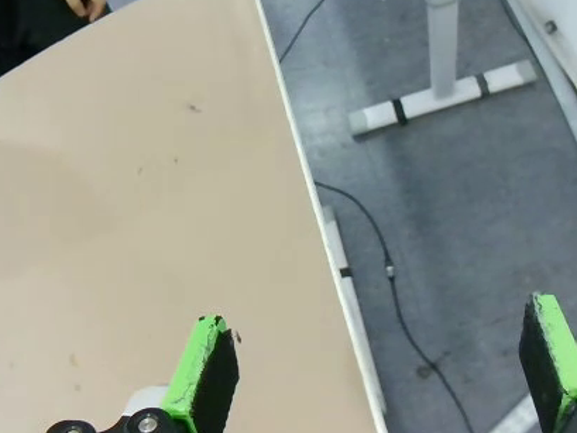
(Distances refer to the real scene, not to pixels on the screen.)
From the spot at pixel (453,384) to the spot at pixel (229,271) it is 0.965 metres.
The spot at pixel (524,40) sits 1.287 metres from the camera.
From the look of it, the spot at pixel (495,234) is 1.195 metres from the camera.
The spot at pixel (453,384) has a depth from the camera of 1.143 metres.
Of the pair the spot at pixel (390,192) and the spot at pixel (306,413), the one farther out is the spot at pixel (390,192).
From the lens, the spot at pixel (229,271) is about 0.367 metres away.
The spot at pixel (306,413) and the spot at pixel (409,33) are 1.289 metres apart.
